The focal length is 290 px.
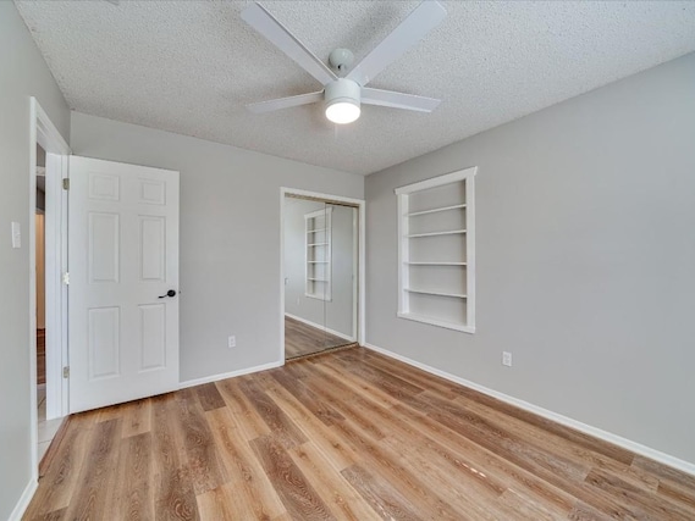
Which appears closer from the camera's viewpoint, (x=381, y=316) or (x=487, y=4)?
(x=487, y=4)

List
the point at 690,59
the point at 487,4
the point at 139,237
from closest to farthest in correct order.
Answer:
the point at 487,4 < the point at 690,59 < the point at 139,237

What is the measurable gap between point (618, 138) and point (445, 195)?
58.4 inches

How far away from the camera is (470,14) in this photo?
145 cm

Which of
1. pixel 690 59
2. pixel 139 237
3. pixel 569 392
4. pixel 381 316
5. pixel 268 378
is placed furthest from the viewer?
pixel 381 316

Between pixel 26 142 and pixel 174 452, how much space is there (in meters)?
1.97

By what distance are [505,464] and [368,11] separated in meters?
2.64

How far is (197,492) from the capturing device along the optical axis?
5.22ft

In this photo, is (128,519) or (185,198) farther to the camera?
(185,198)

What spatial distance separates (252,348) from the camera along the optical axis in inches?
129

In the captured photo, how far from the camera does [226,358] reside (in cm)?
312

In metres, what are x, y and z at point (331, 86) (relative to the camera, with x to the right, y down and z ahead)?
(-0.08, -0.95, 1.60)

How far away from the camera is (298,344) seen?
14.0 feet

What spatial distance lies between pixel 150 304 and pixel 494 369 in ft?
10.3

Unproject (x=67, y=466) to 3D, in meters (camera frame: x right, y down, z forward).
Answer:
(-1.67, 1.23, 1.79)

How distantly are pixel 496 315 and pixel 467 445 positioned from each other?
3.84 ft

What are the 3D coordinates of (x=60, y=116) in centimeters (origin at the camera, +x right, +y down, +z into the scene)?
(-208, -105, 218)

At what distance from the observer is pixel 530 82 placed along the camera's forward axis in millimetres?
1994

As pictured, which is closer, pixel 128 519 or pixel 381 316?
pixel 128 519

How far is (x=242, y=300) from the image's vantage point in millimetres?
3239

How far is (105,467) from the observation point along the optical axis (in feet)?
5.83

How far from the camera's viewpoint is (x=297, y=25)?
1536 millimetres

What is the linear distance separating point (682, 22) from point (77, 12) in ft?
10.1
